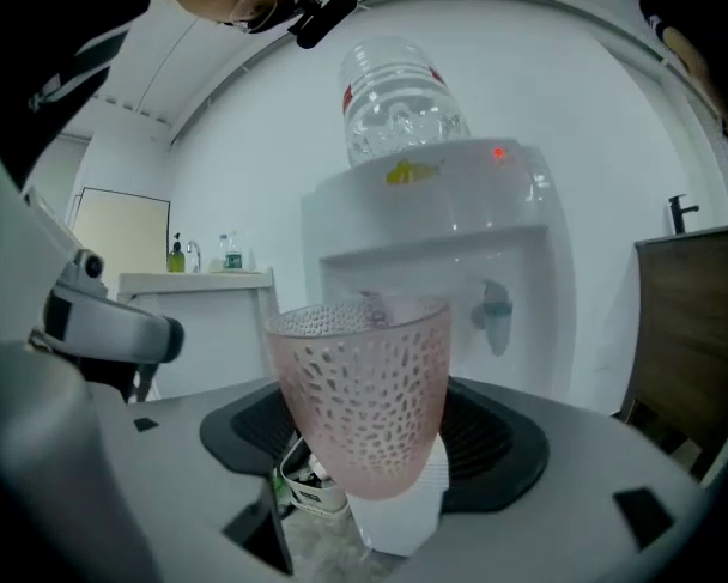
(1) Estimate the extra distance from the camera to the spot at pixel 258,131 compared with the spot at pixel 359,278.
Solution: Roughly 17.8 inches.
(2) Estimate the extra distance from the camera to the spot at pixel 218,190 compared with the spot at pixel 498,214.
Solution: Roughly 25.1 inches.
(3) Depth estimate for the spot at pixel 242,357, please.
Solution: Somewhere near 22.7 inches.
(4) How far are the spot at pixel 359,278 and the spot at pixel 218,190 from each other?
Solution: My estimate is 44.6 inches.
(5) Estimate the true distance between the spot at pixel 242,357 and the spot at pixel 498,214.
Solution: Somewhere around 31.0 inches.
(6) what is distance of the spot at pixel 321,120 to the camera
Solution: About 21.1 inches from the camera.
